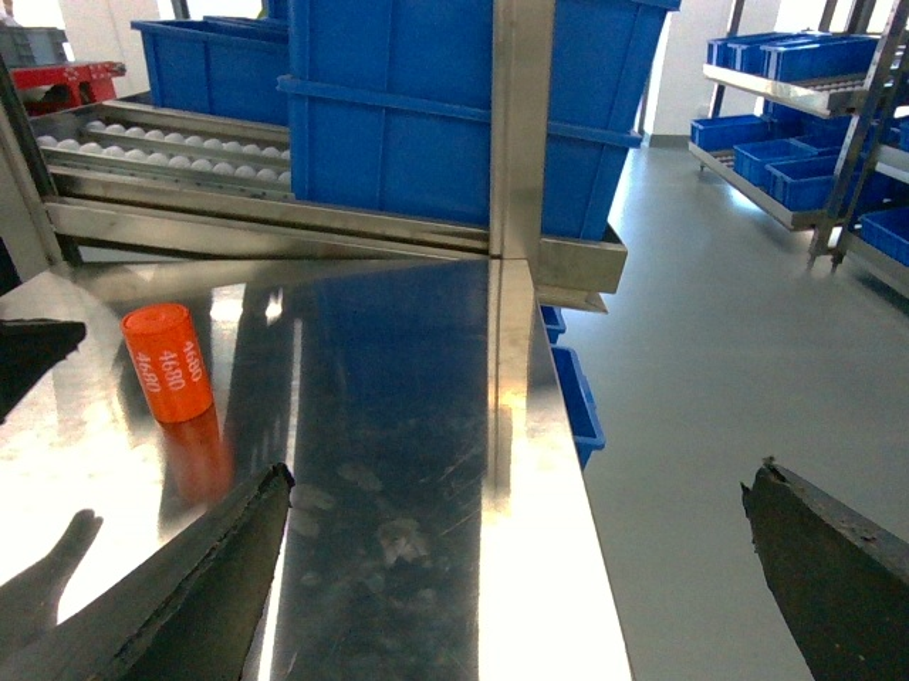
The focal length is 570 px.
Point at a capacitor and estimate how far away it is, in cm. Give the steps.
Location: (169, 362)
Edge pixels: (151, 305), (185, 421)
Size in the image = sqrt((185 - 151)^2 + (421 - 305)^2) = 121 px
Physical size ≈ 9.3 cm
Distance from the camera = focal length * physical size / size in the image = 570 * 9.3 / 121 = 43.8 cm
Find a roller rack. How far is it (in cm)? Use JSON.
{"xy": [172, 148], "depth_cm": 102.9}
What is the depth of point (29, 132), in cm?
69.7
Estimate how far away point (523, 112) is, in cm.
65.3
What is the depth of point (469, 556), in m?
0.339
